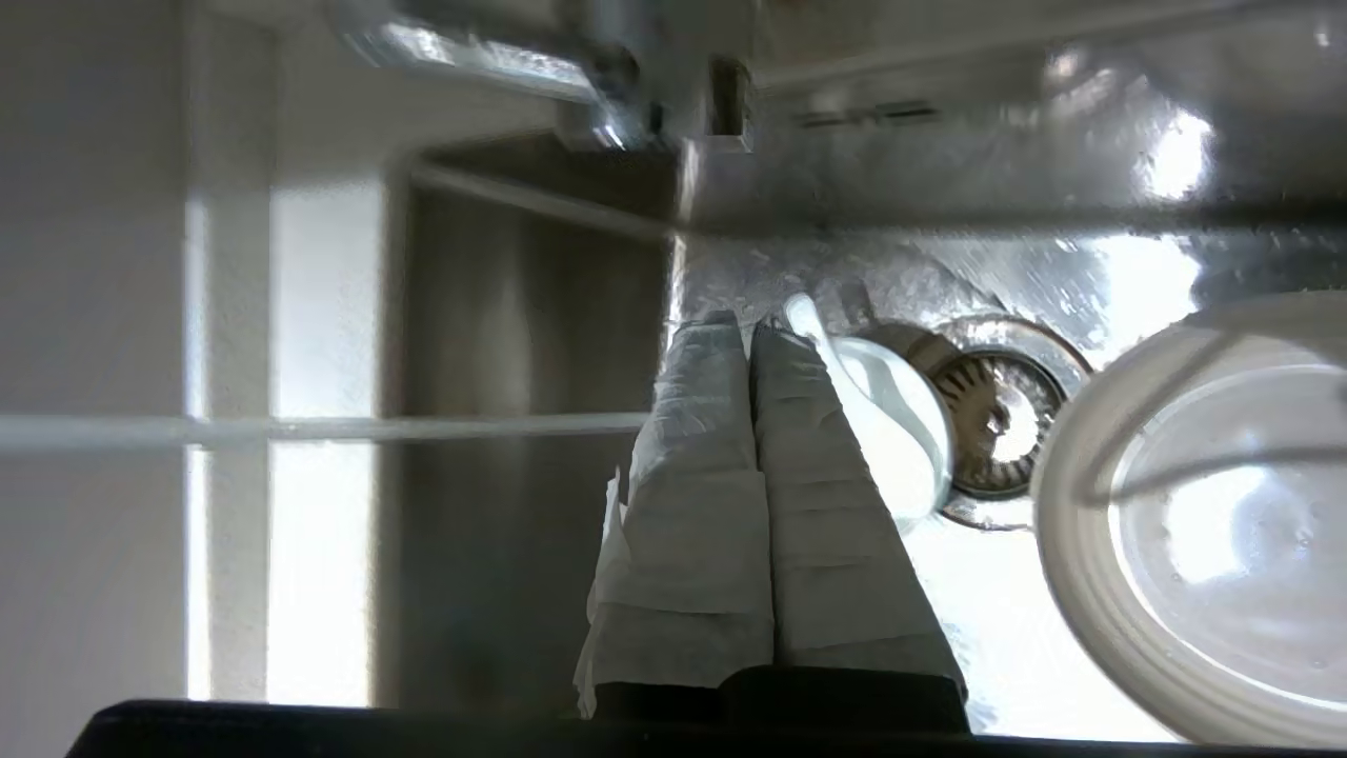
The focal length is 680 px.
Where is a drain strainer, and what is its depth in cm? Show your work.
Position in the image: (1003, 396)
Edges: (990, 351), (1019, 494)
Span in the image = √((1019 − 990)² + (494 − 351)²) = 146 px
Physical span ≈ 7.5 cm
Distance = focal length × physical span ÷ span in the image = 680 × 7.5 ÷ 146 = 34.9 cm
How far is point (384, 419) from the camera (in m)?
0.369
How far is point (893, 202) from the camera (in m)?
0.342
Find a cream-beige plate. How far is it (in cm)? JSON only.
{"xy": [1190, 480], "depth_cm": 30.0}
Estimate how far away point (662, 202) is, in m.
0.437
